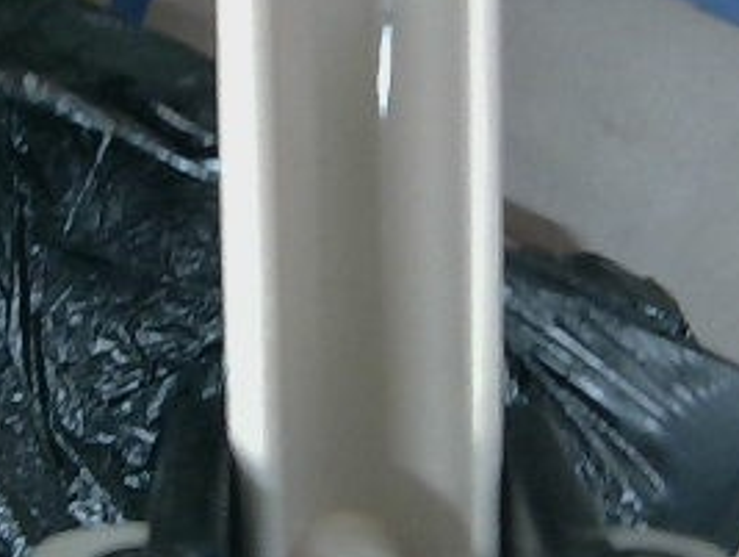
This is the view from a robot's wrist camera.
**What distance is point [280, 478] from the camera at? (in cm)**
14.0 centimetres

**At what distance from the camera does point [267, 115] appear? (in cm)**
13.7 centimetres

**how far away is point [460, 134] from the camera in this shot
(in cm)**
13.9 centimetres

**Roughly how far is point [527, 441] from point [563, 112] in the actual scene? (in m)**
0.223 metres

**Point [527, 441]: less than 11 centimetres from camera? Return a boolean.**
false

